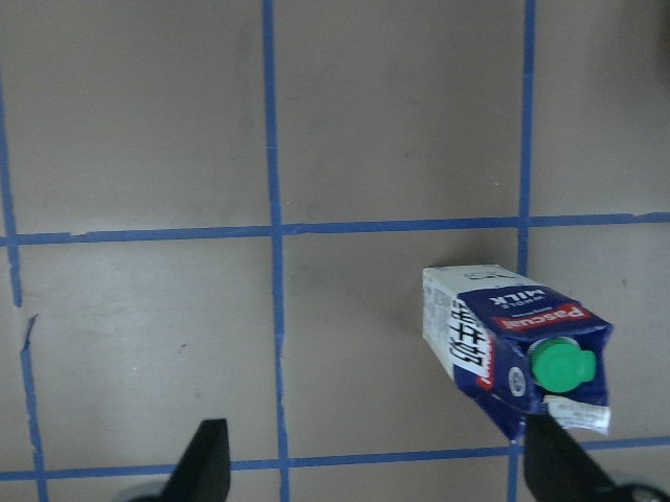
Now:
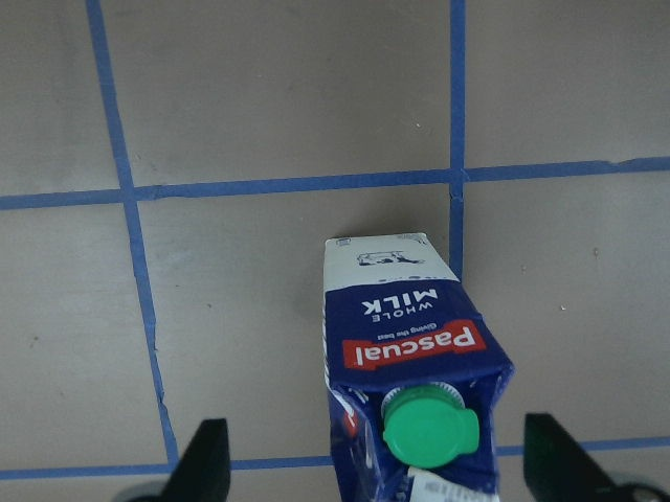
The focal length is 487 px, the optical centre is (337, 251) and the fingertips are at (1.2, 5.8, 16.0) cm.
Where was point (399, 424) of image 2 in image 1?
[544, 362]
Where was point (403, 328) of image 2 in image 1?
[528, 311]
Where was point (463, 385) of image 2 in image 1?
[581, 338]
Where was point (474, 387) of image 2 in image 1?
[586, 341]
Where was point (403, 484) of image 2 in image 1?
[542, 407]
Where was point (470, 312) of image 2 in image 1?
[571, 300]
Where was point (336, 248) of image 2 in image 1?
[438, 272]
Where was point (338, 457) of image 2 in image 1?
[484, 401]
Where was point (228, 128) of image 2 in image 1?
[357, 182]
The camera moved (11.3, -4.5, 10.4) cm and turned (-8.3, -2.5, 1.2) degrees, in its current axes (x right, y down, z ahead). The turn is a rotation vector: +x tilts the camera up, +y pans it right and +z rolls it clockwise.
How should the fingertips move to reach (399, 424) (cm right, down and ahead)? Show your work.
Same point in image 1: (544, 362)
Lens distortion: small
Corrected for the turn = (544, 362) rotated by (8.3, 2.5, -1.2) degrees = (566, 287)
Parallax in x = 566 - 399 = 167 px
Pixels from centre = 566 - 337 = 229 px
Depth = (focal length * move right - pixels from centre * move ahead) / parallax = (487 * 11.3 - 229 * 10.4) / 167 = (5503.1 - 2381.6) / 167 = 3121.5 / 167 = 18.7 cm
Right of the camera = (x - centre x) * depth / focal length = (399 - 337) * 18.7 / 487 = 2.4 cm
Down from the camera = (y - centre y) * depth / focal length = (424 - 251) * 18.7 / 487 = 6.6 cm
From the fingertips = (right, down, depth) - fingertips = (2.4, 6.6, 18.7) - (1.2, 5.8, 16.0) = (1.2, 0.8, 2.7) cm
Between the fingers? no
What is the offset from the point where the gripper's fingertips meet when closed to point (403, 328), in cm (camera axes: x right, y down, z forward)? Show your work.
Same point in image 1: (528, 311)
Lens distortion: small
Corrected for the turn = (528, 311) rotated by (8.3, 2.5, -1.2) degrees = (552, 236)
Parallax in x = 552 - 403 = 149 px
Pixels from centre = 552 - 337 = 215 px
Depth = (focal length * move right - pixels from centre * move ahead) / parallax = (487 * 11.3 - 215 * 10.4) / 149 = (5503.1 - 2236) / 149 = 3267.1 / 149 = 21.9 cm
Right of the camera = (x - centre x) * depth / focal length = (403 - 337) * 21.9 / 487 = 3.0 cm
Down from the camera = (y - centre y) * depth / focal length = (328 - 251) * 21.9 / 487 = 3.5 cm
From the fingertips = (right, down, depth) - fingertips = (3.0, 3.5, 21.9) - (1.2, 5.8, 16.0) = (1.8, -2.3, 5.9) cm
Between the fingers? no
